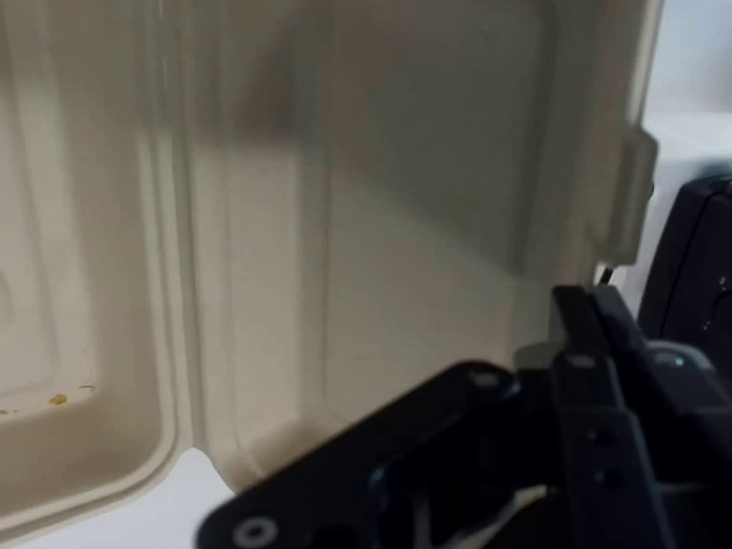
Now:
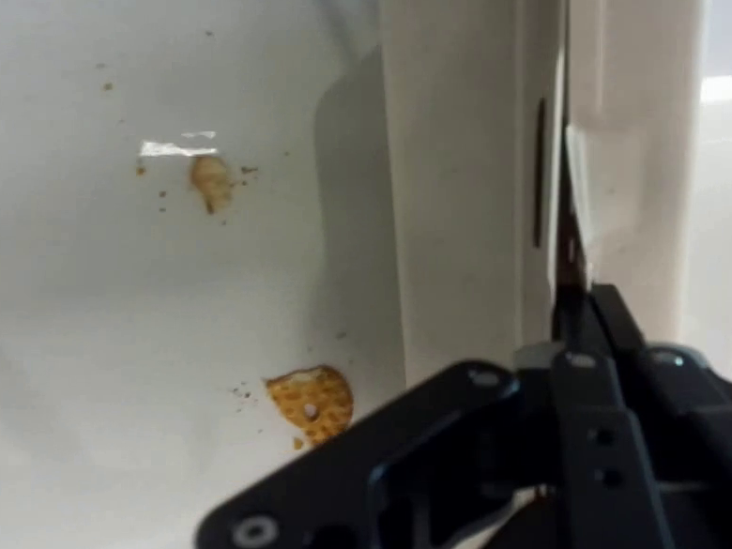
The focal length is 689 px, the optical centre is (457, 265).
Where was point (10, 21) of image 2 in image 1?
out of view
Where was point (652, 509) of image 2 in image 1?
on the gripper
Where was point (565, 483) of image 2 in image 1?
on the gripper
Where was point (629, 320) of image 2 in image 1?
on the gripper
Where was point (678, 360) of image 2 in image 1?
on the gripper
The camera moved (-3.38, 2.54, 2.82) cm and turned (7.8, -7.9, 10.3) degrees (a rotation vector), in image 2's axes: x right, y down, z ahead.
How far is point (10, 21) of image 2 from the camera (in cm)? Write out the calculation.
Match in image 1: out of view, so can't triangulate
Depth ≈ 19.1 cm
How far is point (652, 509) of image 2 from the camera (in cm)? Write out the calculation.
Match in image 1: it moves with the camera, so can't triangulate
Depth ≈ 8.1 cm
